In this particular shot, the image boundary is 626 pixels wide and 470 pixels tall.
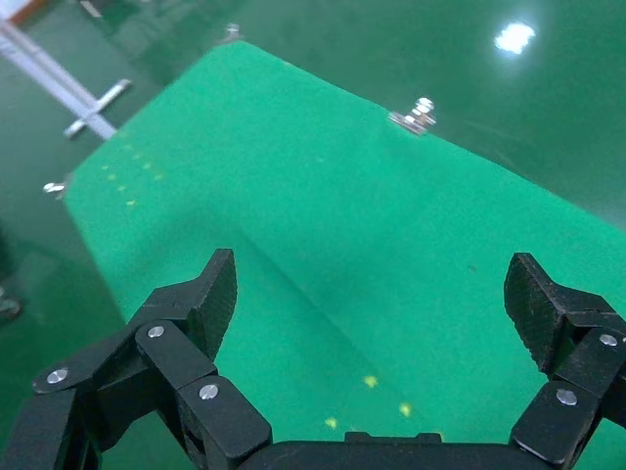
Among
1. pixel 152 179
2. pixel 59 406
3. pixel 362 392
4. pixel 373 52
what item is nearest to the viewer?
pixel 59 406

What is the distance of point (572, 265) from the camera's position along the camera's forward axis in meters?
0.491

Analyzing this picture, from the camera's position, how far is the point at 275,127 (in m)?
0.877

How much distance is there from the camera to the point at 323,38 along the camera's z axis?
1779mm

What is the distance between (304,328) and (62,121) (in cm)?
291.5

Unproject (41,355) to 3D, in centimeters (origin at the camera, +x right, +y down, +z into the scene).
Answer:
(-113.6, 50.9, 187.2)

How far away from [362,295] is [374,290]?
0.061 ft

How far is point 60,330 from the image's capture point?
6.238 feet

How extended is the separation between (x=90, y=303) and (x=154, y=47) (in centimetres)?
181.3

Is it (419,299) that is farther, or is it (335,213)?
(335,213)

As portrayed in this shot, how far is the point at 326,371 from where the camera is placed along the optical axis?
57.9 centimetres

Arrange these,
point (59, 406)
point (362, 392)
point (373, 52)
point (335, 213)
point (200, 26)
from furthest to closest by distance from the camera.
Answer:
point (200, 26), point (373, 52), point (335, 213), point (362, 392), point (59, 406)

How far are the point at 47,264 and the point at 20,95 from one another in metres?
1.973

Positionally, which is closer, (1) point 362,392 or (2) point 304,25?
(1) point 362,392

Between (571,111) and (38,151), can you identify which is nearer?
(571,111)

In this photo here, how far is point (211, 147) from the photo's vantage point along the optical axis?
94.3 centimetres

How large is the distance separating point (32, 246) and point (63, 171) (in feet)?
1.598

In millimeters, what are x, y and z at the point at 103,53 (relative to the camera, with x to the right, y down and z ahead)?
(-1533, -1335, 3263)

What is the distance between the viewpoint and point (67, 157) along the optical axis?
263.7 centimetres

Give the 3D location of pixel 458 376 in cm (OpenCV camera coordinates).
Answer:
(17.4, 16.9, 49.5)

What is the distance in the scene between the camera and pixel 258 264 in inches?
28.59

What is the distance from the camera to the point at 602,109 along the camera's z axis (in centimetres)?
73.4

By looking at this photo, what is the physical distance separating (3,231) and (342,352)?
2.642 meters
